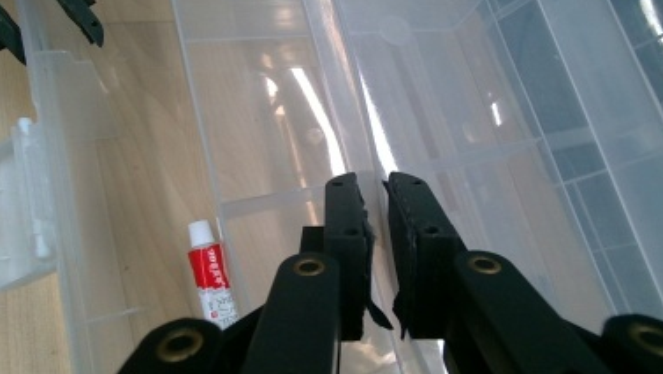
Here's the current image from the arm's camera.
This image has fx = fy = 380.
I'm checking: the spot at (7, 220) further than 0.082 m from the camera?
yes
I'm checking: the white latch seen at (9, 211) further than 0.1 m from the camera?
yes
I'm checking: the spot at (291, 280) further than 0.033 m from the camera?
yes
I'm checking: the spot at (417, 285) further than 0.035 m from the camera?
yes
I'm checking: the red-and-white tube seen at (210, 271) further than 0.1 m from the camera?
yes
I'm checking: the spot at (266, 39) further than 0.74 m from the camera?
no
